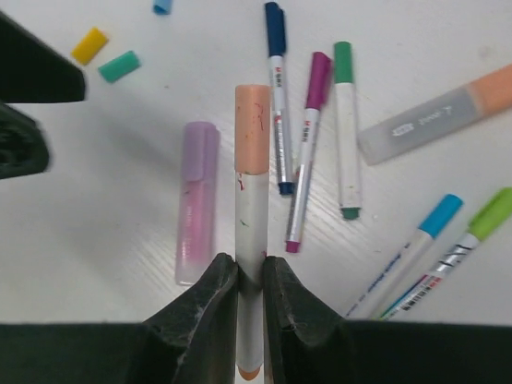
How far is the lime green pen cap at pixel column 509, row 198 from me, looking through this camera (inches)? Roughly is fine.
9 in.
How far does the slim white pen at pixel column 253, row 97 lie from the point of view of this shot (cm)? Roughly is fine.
12 cm.
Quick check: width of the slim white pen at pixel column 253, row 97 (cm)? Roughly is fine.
1 cm.
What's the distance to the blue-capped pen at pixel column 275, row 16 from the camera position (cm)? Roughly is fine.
26 cm.
